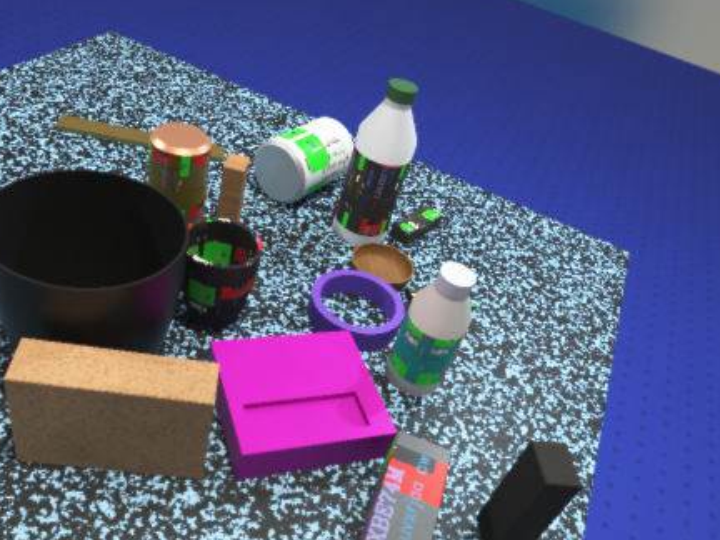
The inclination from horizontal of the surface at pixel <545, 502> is 90 degrees.
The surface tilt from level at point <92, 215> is 85 degrees.
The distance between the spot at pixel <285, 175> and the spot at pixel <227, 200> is 9 centimetres.
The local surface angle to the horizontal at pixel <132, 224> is 85 degrees.
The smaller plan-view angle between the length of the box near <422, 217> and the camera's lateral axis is 51 degrees.
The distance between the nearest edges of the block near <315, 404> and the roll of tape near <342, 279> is 1 centimetre.
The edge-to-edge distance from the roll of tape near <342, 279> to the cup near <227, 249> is 6 centimetres.
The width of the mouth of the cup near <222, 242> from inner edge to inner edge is 6 centimetres.
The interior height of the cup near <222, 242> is 8 centimetres.
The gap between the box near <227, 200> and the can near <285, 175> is 6 centimetres.
